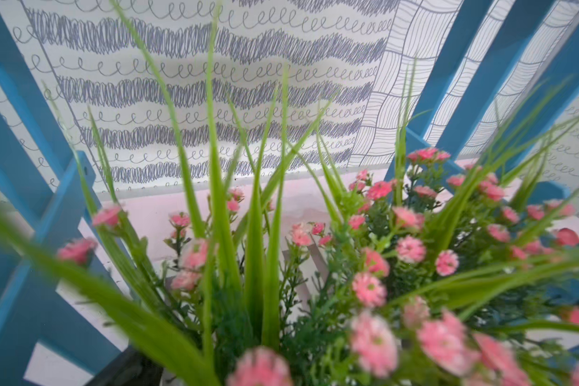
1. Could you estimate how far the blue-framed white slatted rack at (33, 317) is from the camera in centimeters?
Approximately 10.2 cm
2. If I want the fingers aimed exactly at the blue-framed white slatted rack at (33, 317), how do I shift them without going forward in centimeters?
Left 10.9 cm; up 0.0 cm
